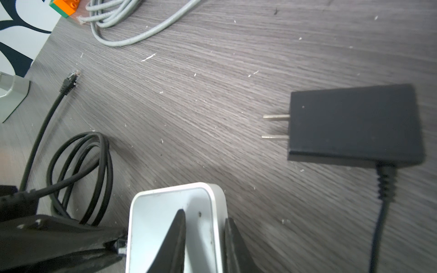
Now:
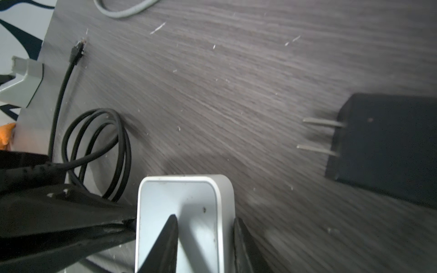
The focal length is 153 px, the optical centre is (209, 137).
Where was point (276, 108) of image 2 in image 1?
[242, 123]
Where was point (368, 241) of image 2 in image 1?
[310, 227]
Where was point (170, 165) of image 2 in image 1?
[151, 174]
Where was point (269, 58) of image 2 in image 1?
[237, 85]
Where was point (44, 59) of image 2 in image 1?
[32, 77]
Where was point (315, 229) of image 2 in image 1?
[272, 221]
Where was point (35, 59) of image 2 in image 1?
[22, 76]
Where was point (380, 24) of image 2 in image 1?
[308, 66]
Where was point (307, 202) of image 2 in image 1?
[266, 198]
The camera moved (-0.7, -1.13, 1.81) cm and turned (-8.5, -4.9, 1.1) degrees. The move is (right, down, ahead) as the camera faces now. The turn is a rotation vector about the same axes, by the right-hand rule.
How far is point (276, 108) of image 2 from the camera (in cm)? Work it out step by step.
In image 1: (242, 123)
Lens distortion: small
With the camera's turn undone = (242, 123) rotated by (8.5, 4.9, -1.1) degrees = (257, 98)
Shift in x = 257 - 276 = -19 px
Pixels from centre = 257 - 209 = 48 px
Depth = (focal length × move right - pixels from centre × move ahead) / shift = (153 × (-0.7) - 48 × 1.81) / (-19) = (-107.1 - 86.88) / (-19) = -193.98 / (-19) = 10.2 cm
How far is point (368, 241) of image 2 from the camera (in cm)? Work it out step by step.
In image 1: (310, 227)
Lens distortion: small, but non-square pixels can throw off triangulation
Estimated depth ≈ 7.2 cm
